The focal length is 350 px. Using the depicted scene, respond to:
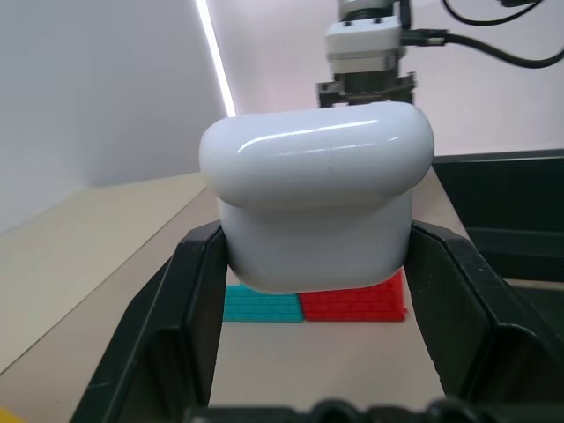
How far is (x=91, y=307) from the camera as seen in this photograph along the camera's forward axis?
350 millimetres

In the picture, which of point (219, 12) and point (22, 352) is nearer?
point (22, 352)

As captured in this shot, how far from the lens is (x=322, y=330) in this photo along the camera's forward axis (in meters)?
0.243

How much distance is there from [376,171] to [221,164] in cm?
3.2

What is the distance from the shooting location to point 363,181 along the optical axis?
0.239 ft

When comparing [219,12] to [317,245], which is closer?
[317,245]

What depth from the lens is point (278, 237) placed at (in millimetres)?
87

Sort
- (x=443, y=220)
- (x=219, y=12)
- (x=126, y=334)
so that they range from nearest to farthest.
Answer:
1. (x=126, y=334)
2. (x=443, y=220)
3. (x=219, y=12)

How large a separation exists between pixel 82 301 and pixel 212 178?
36.5cm

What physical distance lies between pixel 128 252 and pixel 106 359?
1.435 ft

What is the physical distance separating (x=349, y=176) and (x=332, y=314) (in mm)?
192

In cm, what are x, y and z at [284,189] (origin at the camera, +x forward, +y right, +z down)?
(7.4, 0.1, -0.5)

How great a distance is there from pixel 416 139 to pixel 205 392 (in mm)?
67

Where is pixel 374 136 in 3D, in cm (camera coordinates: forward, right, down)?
(7.1, 1.9, -1.6)

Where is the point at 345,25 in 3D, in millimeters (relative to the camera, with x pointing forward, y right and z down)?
(244, 45, -134)

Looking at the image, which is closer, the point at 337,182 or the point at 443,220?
the point at 337,182

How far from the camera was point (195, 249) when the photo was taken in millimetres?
78

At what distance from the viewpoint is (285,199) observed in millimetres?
76

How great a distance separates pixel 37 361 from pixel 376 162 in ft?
1.124

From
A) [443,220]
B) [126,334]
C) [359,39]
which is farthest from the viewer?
[443,220]

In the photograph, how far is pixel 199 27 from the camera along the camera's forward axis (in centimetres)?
93.8

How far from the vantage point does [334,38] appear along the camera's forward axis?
0.239m

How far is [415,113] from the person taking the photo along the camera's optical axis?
7.4cm
